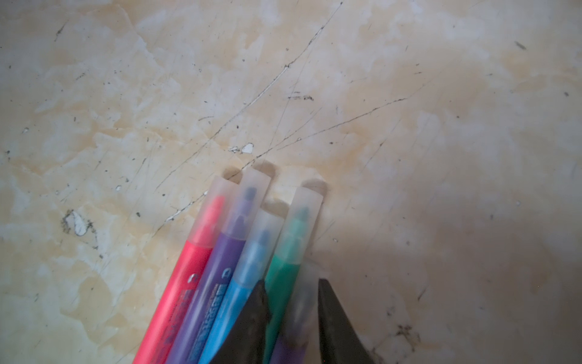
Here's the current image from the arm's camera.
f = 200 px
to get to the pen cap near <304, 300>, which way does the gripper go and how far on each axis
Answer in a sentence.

Your fingertips get to the pen cap near <304, 300> if you move the hand 0.2 inches right, 0.5 inches down and 0.2 inches forward.

